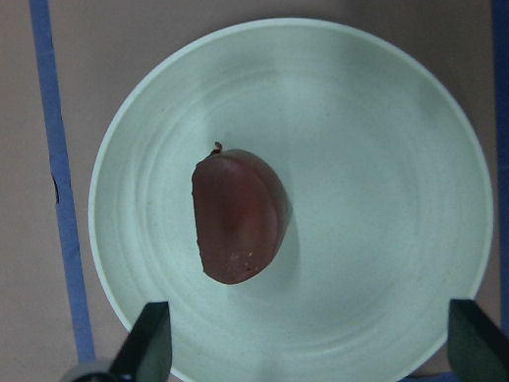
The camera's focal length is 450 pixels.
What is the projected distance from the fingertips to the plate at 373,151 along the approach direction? 8.6 cm
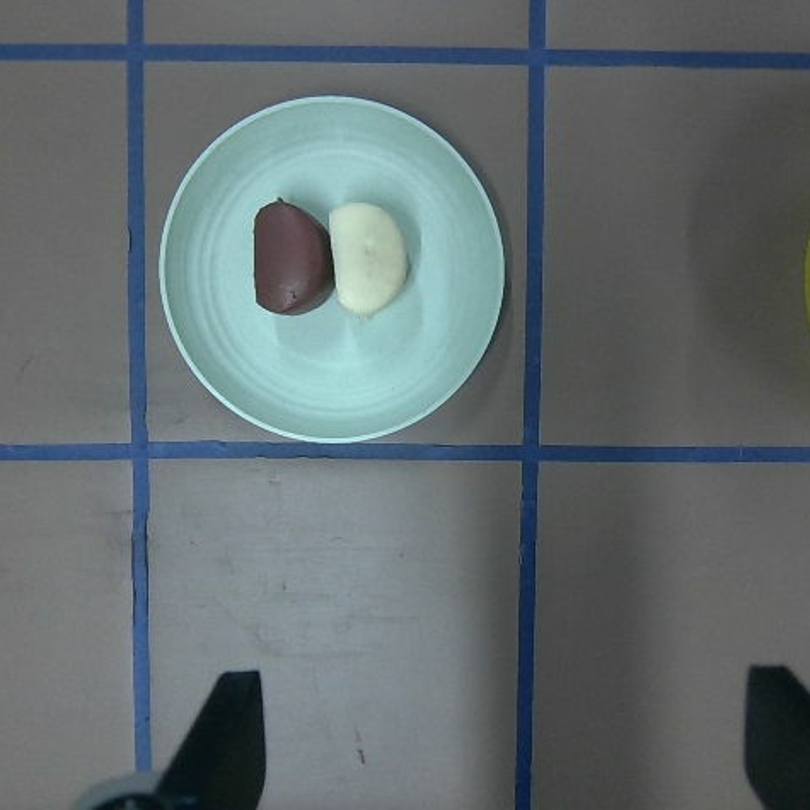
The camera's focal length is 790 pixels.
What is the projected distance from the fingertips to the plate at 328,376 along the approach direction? 32.9 cm
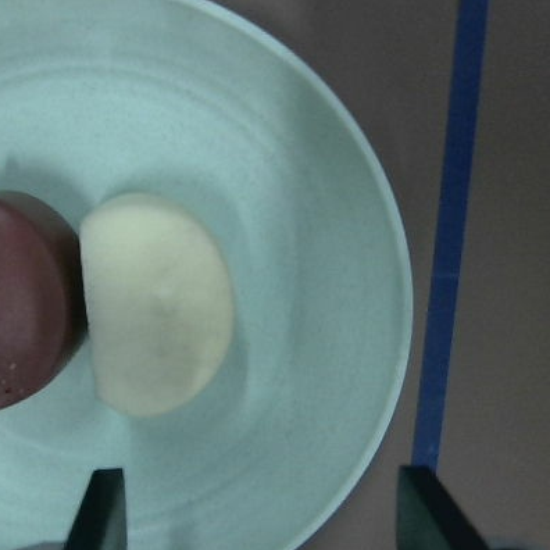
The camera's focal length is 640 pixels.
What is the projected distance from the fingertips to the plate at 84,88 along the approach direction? 5.1 cm
